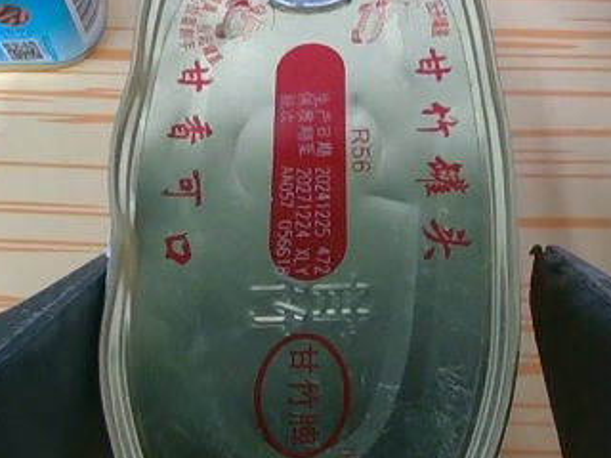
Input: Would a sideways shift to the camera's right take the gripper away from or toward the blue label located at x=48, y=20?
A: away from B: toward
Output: A
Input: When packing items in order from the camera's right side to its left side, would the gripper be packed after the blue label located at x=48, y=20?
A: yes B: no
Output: B
